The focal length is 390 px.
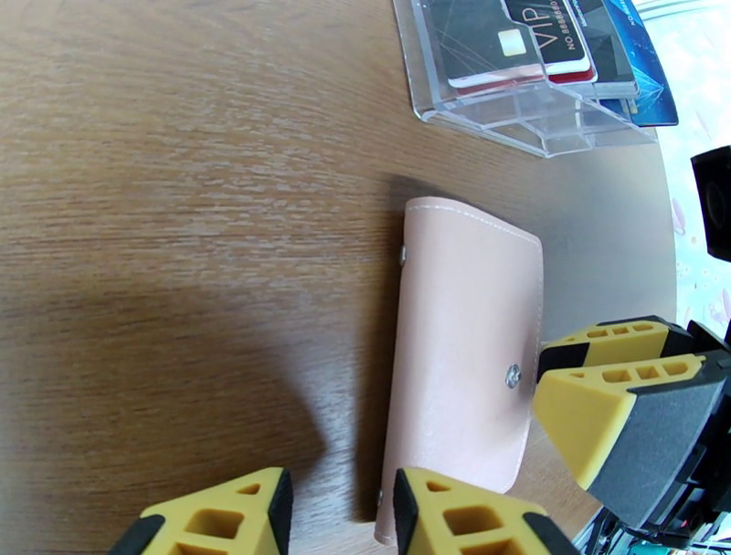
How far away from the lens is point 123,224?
75mm

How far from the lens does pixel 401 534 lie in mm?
79

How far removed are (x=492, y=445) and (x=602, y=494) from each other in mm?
47

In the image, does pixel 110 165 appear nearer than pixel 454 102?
Yes

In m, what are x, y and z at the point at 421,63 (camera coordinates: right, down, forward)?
(0.026, -0.079, 0.118)

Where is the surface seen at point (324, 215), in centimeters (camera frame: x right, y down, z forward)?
(-0.6, -1.9, 10.2)

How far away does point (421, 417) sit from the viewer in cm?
10.4

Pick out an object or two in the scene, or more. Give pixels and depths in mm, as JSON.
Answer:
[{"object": "credit cards", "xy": [548, 36], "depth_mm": 95}]

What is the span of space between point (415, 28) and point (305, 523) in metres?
0.172

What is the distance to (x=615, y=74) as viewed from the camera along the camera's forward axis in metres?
0.100

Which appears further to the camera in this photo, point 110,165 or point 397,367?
point 397,367

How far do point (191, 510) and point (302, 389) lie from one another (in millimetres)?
44

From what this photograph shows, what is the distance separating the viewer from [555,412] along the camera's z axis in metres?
0.109

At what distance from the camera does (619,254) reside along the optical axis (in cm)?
23.0

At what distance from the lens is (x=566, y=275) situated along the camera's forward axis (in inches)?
6.90

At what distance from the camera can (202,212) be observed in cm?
8.4

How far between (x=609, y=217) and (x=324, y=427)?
0.239m

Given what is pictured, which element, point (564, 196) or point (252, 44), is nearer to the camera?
point (252, 44)
